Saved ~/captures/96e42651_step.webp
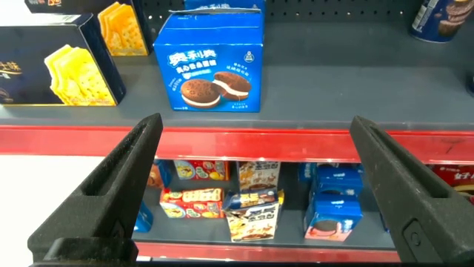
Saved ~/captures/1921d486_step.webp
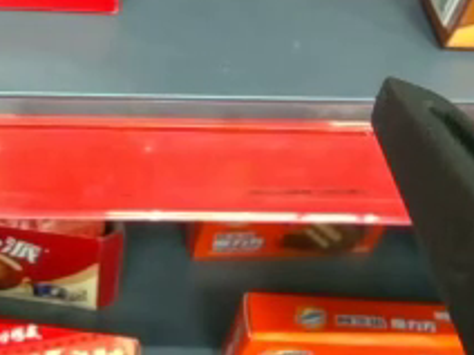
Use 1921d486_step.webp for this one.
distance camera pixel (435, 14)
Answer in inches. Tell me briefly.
Its depth is about 13.4 in.

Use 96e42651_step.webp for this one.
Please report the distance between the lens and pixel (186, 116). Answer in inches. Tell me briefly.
About 10.3 in from the camera.

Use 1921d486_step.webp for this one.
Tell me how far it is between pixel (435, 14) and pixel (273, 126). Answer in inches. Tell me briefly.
I get 3.5 in.

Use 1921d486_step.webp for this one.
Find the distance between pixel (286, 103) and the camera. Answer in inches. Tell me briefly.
Somewhere near 12.2 in.

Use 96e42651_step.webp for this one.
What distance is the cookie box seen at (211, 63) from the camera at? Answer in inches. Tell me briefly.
Its depth is about 8.9 in.

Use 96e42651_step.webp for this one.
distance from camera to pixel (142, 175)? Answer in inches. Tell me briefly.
I'd say 3.9 in.

